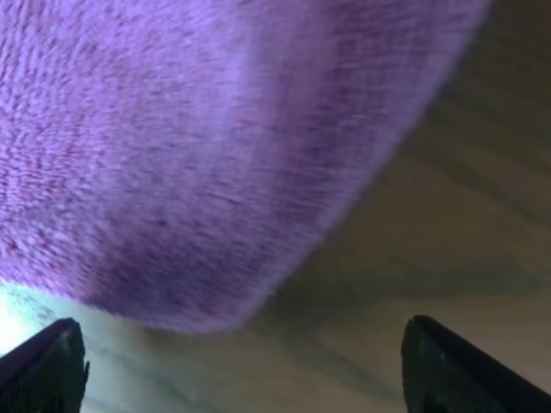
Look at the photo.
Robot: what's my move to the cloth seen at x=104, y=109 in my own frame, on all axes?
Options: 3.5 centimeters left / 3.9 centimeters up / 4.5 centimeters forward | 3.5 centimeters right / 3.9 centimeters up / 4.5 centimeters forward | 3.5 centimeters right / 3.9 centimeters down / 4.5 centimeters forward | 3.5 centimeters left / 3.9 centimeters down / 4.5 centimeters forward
3.5 centimeters left / 3.9 centimeters up / 4.5 centimeters forward
